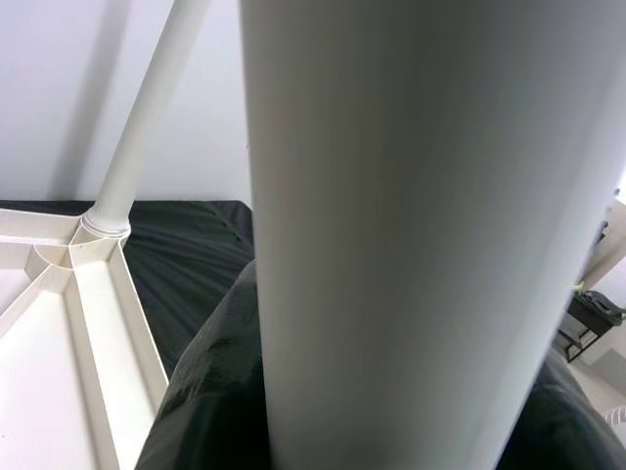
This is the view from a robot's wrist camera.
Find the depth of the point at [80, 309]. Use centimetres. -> I'd say 38.7 cm.
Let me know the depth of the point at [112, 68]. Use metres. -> That's 0.474 m.
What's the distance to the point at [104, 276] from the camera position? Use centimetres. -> Its depth is about 46.6 cm.
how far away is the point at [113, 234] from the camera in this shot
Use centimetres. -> About 48.1 cm from the camera.
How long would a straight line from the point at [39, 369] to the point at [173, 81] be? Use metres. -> They're about 0.302 m apart.
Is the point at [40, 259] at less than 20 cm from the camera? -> no
